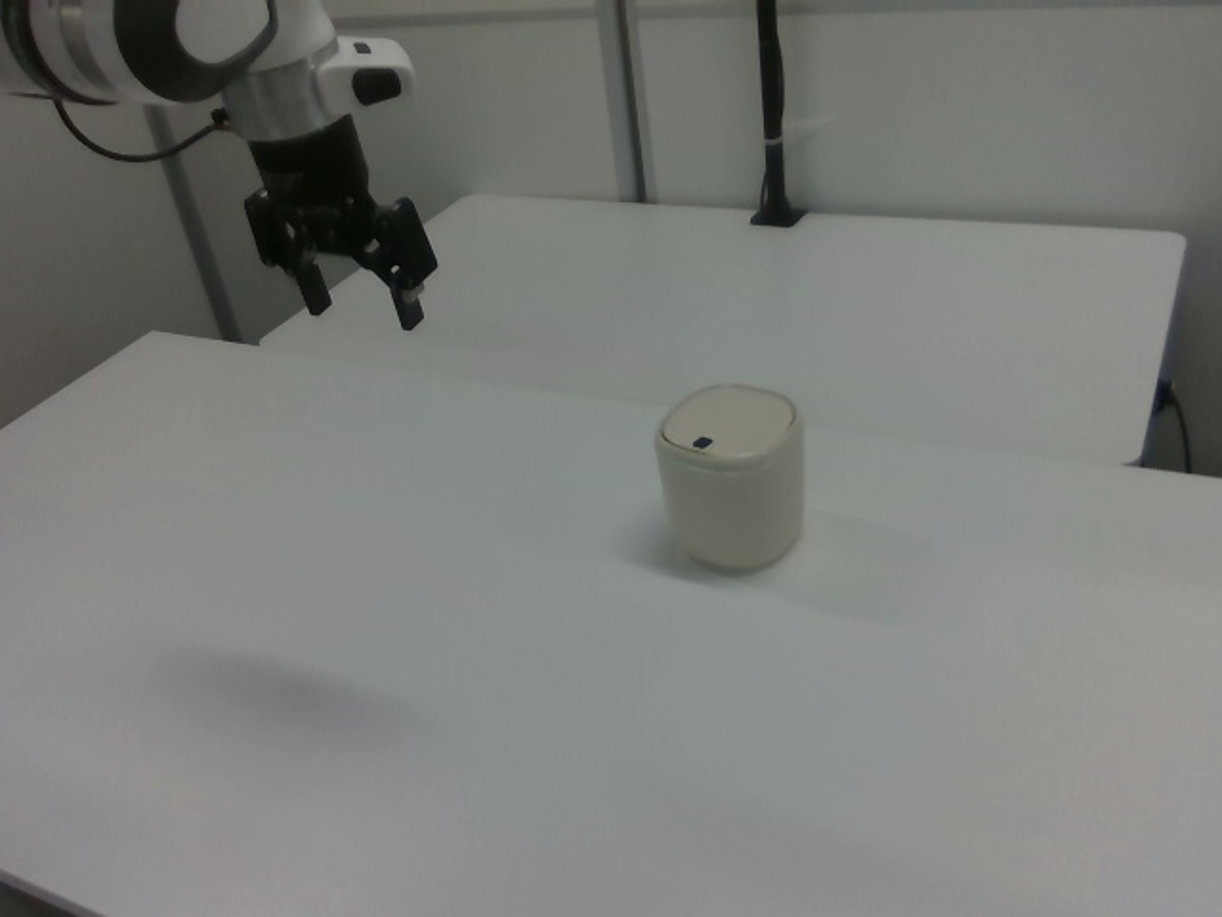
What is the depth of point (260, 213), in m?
0.880
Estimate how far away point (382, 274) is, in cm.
86.4
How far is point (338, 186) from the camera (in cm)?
81.9
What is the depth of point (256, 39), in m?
0.701
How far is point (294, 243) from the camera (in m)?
0.877
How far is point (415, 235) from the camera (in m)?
0.846
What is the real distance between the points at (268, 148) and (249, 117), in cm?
3.5
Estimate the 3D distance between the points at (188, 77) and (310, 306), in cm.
27.2
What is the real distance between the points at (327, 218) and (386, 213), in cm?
5.6
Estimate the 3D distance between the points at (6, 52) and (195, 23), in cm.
12.8
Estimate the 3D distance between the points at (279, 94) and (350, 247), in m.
0.127
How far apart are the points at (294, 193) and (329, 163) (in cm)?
3.3
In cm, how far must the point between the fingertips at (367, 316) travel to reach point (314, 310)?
4.5
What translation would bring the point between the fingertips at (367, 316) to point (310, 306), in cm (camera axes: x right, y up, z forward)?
-4.7, 0.8, 0.6
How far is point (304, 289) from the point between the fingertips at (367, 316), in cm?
5.3
